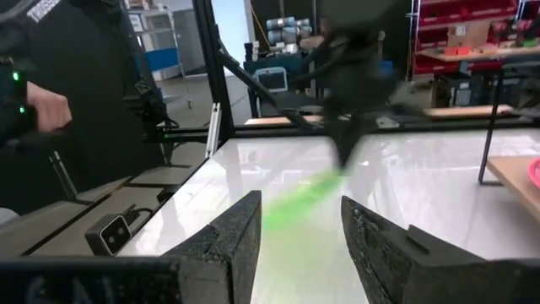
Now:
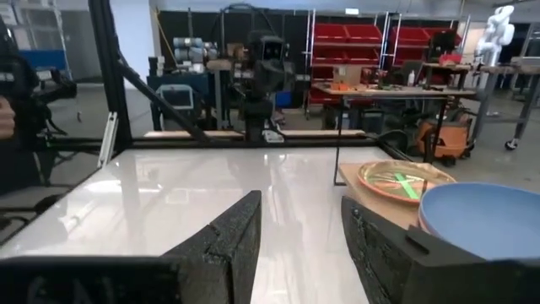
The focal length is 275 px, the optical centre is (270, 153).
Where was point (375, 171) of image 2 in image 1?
out of view
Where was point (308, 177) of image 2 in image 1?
[437, 172]
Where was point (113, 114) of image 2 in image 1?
[217, 105]
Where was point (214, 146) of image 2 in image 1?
[317, 134]
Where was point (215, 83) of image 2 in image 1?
[309, 62]
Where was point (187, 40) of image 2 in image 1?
[280, 21]
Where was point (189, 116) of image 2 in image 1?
[284, 98]
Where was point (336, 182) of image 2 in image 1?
[483, 181]
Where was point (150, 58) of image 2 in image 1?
[246, 44]
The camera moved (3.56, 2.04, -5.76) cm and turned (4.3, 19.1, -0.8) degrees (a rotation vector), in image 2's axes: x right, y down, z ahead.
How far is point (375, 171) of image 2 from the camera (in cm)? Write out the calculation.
In image 1: out of view, so can't triangulate
Estimated depth ≈ 48.5 cm
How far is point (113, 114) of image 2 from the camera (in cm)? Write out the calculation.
In image 1: (217, 105)
Lens distortion: small
Corrected for the turn = (217, 105) rotated by (-4.3, -19.1, 0.8) degrees = (113, 120)
Disparity in y = 120 − 114 = 6 px, too small to triangulate
Estimated depth ≈ 67.4 cm
